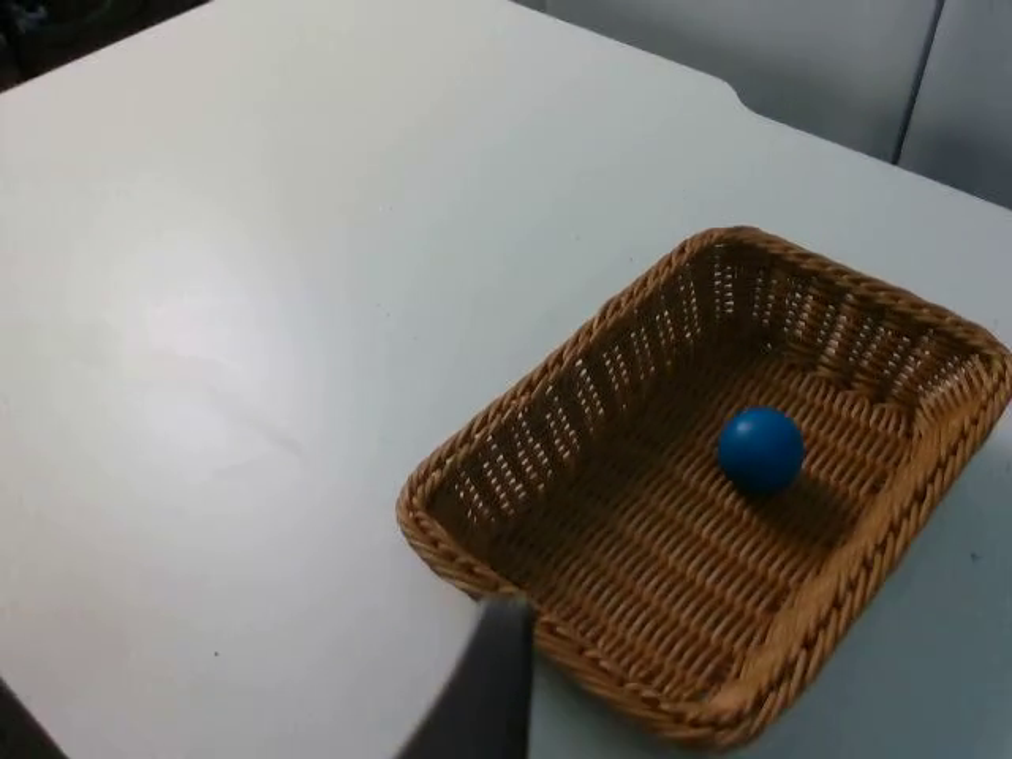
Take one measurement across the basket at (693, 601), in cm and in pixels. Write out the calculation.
True size ≈ 19.8 cm
Edges: (562, 346), (883, 580)
Size in pixels = √((883 - 562)² + (580 - 346)²) = 397 px
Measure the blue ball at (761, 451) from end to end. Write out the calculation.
True size ≈ 4.5 cm
Edges: (761, 407), (761, 494)
Size in pixels = 494 - 407 = 87 px
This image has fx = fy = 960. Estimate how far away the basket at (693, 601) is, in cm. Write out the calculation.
Distance = focal length · true size / size in pixels = 960 · 19.8 / 397 = 47.9 cm
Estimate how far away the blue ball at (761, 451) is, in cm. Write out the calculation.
Distance = focal length · true size / size in pixels = 960 · 4.5 / 87 = 49.7 cm
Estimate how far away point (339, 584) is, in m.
0.497
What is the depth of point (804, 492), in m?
0.515
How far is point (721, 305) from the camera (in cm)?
59.8
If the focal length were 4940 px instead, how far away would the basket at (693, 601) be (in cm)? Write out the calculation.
Distance = focal length · true size / size in pixels = 4940 · 19.8 / 397 = 246.4 cm
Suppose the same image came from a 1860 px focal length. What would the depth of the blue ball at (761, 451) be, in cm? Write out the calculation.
Distance = focal length · true size / size in pixels = 1860 · 4.5 / 87 = 96.2 cm
